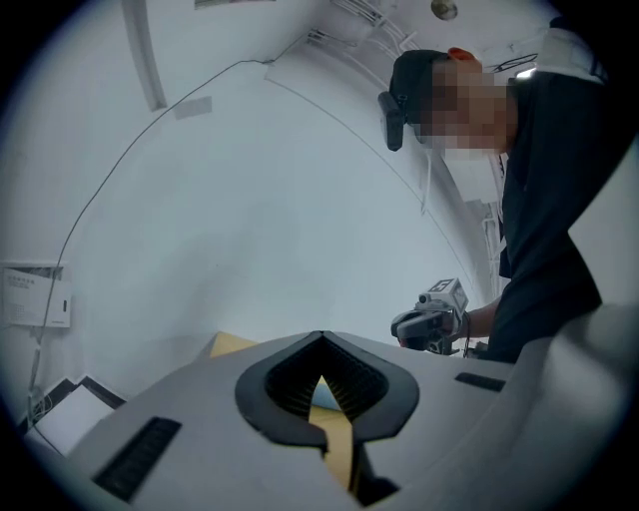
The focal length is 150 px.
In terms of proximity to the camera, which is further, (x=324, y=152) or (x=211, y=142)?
(x=324, y=152)

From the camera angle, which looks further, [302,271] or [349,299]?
[349,299]

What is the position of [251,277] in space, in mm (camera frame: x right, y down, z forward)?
(-282, 95, 599)

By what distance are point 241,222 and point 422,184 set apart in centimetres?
162.0

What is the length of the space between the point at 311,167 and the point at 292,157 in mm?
114

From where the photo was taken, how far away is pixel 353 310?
0.806m

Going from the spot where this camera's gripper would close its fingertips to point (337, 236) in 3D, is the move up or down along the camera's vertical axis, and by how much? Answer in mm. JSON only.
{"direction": "up", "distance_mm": 157}

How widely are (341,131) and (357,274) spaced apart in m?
0.963

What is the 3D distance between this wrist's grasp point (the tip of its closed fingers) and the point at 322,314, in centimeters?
66.6

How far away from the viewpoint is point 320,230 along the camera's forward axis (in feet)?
2.463

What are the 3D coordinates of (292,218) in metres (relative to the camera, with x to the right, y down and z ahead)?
(-0.123, -0.176, 0.691)

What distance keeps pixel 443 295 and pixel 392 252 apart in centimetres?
77.4

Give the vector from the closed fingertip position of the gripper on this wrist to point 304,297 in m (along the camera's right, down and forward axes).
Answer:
(-0.075, 0.148, 0.584)

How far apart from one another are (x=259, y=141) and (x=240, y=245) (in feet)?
1.754

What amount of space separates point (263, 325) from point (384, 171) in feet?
4.178

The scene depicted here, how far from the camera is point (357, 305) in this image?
0.821 meters

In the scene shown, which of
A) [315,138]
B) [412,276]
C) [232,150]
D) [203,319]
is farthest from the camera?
[412,276]

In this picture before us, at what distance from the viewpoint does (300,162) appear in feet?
2.360

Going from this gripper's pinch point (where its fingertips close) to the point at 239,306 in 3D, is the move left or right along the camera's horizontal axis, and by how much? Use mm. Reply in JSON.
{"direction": "left", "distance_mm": 337}

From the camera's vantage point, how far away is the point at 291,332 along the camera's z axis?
0.654 metres

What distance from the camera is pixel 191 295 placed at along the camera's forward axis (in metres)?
0.483

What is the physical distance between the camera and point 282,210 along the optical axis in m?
0.671

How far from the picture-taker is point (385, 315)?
0.915m

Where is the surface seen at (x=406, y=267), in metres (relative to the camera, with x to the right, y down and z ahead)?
(0.666, 0.095, 1.032)

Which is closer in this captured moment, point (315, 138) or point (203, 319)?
point (203, 319)

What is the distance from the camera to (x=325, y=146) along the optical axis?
0.792 metres

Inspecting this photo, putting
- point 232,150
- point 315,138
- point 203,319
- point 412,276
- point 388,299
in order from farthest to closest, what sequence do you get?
1. point 412,276
2. point 388,299
3. point 315,138
4. point 232,150
5. point 203,319
